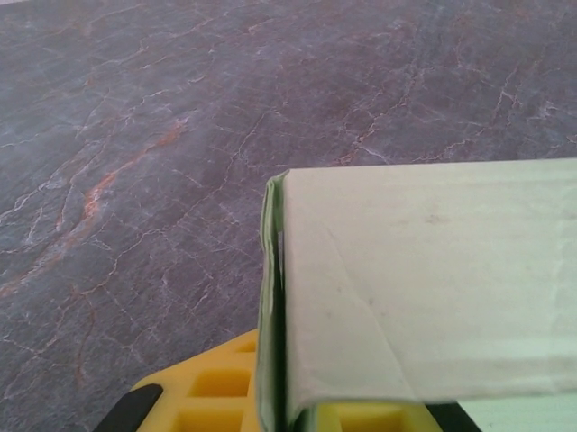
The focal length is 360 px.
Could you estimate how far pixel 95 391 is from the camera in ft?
0.425

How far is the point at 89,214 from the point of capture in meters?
0.179

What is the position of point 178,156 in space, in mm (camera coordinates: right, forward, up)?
(-62, 209, 36)

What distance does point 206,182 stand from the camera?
0.197 metres

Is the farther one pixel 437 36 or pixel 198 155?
pixel 437 36

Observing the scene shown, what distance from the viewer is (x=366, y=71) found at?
11.00 inches

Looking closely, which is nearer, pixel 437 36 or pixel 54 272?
pixel 54 272

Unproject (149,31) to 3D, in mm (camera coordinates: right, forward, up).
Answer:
(-116, 302, 160)

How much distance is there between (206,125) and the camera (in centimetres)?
22.7

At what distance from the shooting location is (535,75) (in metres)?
0.290

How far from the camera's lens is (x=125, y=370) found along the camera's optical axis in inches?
5.30

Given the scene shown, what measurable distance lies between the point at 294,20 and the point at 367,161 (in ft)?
0.637

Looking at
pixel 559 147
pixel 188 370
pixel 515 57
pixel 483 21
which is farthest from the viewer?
pixel 483 21

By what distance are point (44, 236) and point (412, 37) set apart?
1.074 ft

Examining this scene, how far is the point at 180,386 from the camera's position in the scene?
0.065 m

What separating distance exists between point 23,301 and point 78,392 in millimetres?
49

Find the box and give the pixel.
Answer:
(424, 279)

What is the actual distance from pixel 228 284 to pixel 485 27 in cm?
36.0
